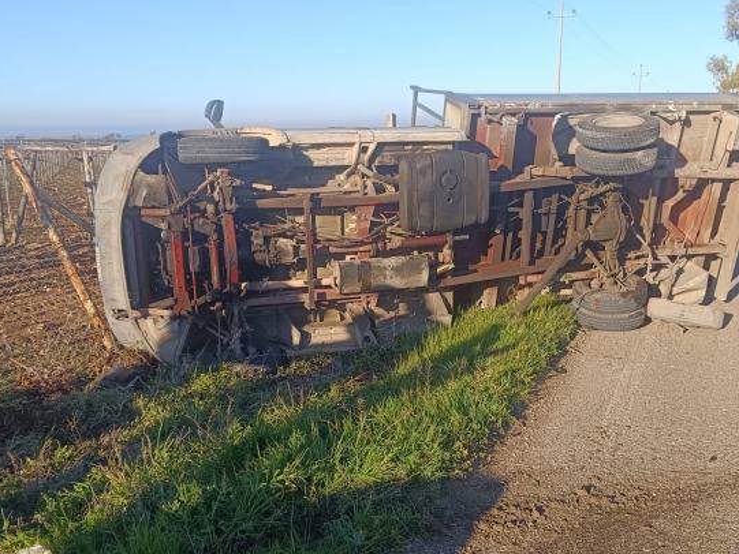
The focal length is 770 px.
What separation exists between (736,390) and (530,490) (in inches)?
101

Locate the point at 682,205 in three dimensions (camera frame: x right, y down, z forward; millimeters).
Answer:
(3610, -825, 8805)

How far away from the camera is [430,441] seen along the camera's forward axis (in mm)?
4718

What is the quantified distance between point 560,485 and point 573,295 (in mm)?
4185

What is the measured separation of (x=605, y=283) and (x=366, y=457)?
4431 mm

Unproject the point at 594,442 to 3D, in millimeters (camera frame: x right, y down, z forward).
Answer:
(1490, 1097, 5015)

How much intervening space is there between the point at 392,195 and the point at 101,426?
3186 millimetres

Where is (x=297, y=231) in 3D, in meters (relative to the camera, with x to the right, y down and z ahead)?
(-0.66, -0.41, 7.03)

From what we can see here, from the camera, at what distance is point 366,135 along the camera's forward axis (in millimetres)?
7372

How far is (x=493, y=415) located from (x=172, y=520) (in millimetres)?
2366

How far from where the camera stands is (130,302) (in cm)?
670

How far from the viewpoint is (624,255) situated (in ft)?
28.0

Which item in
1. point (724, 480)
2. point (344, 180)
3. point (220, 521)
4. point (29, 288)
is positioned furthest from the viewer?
point (29, 288)

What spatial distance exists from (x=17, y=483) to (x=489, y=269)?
4770 millimetres

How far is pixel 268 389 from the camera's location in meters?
6.24

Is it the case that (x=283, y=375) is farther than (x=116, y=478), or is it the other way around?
(x=283, y=375)

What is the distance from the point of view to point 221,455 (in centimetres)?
444

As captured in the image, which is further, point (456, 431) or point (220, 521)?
point (456, 431)

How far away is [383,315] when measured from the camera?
759cm

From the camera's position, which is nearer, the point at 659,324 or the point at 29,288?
the point at 659,324

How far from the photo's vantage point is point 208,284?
668cm

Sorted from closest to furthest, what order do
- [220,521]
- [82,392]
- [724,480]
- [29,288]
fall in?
1. [220,521]
2. [724,480]
3. [82,392]
4. [29,288]

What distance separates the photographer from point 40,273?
12432 millimetres
